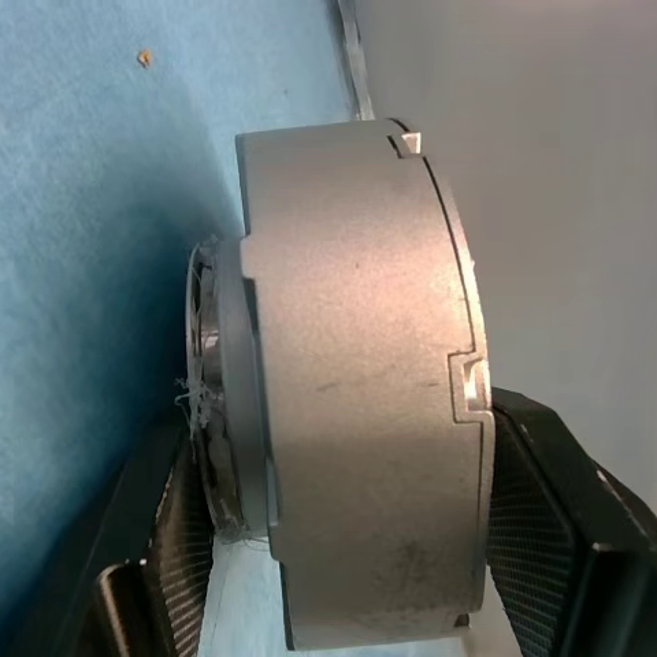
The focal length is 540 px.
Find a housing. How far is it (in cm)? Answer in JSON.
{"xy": [352, 371], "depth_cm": 6.9}
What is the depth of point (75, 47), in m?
0.098
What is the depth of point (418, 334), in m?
0.070
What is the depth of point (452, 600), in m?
0.081
